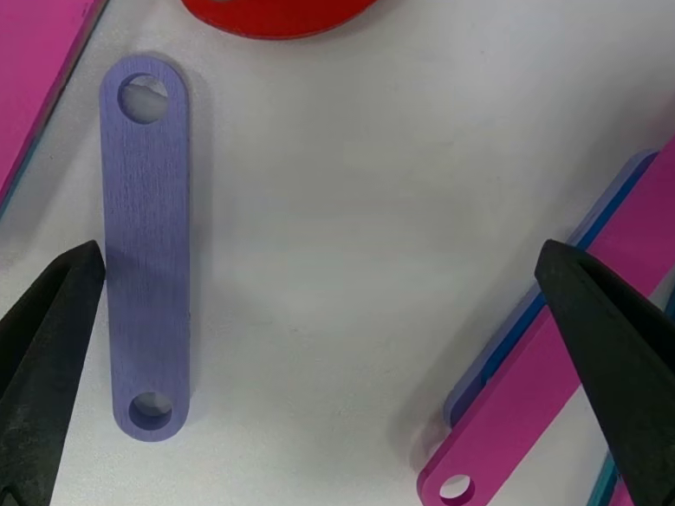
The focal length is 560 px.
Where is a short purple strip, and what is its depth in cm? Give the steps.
Position in the image: (147, 251)
Endpoints: (145, 55), (145, 441)
Size in pixels = 441 − 55 = 386 px
Real size ≈ 8.9 cm
Depth = focal length × real size ÷ size in pixels = 560 × 8.9 ÷ 386 = 12.9 cm
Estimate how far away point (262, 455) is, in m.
0.148
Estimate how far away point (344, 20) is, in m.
0.117
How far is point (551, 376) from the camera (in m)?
0.140
